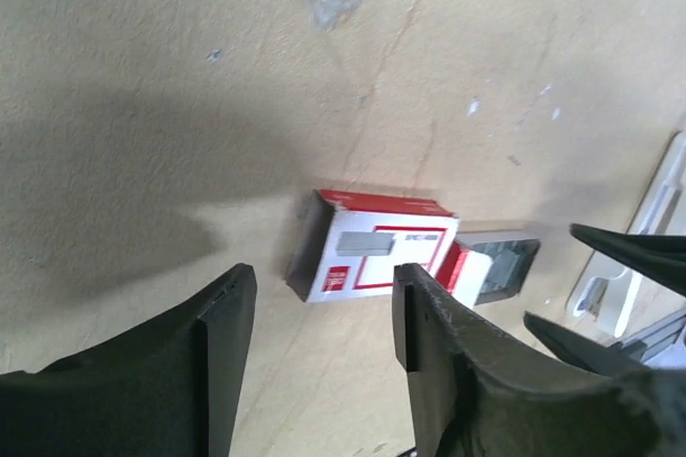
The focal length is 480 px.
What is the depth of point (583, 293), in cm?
37.7
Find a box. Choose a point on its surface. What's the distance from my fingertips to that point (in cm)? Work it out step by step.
Where the fingertips would meet: at (329, 273), depth ≈ 14.8 cm
Box: at (373, 232), depth ≈ 17.7 cm
Ahead = object depth − fingertip depth = 17.7 − 14.8 = 2.9 cm
Right of the fingertips ≈ 1.4 cm
Down from the fingertips ≈ -1.0 cm
Distance = √(ahead² + right² + down²) = √(2.9² + 1.4² + (-1.0)²) = 3.4 cm
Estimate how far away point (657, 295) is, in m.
0.581
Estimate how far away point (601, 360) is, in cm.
24.9
